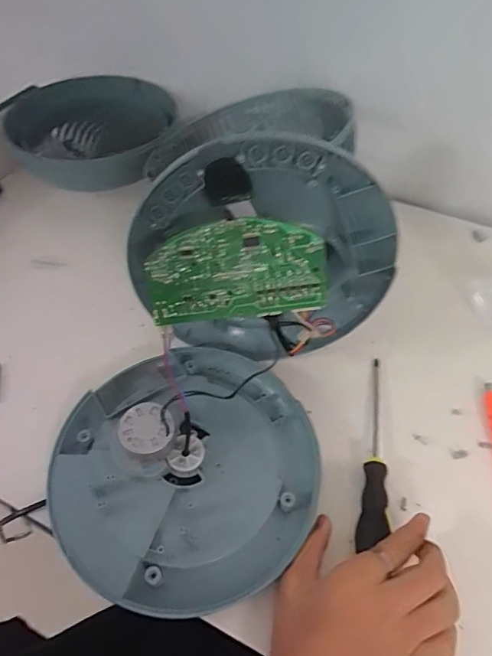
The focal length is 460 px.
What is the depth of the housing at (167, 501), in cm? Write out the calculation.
Edge pixels: (46, 482), (321, 482)
True size ~ 24.9 cm
Apparent size = 321 - 46 = 275 px
Distance = focal length * true size / apparent size = 460 * 24.9 / 275 = 41.7 cm
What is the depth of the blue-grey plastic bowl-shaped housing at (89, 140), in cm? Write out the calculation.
Edge pixels: (2, 121), (176, 121)
True size ~ 28.3 cm
Apparent size = 176 - 2 = 174 px
Distance = focal length * true size / apparent size = 460 * 28.3 / 174 = 74.8 cm
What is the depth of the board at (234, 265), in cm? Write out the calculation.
Edge pixels: (144, 275), (326, 258)
True size ~ 14.9 cm
Apparent size = sqrt((326 - 144)**2 + (275 - 258)**2) = 183 px
Distance = focal length * true size / apparent size = 460 * 14.9 / 183 = 37.5 cm
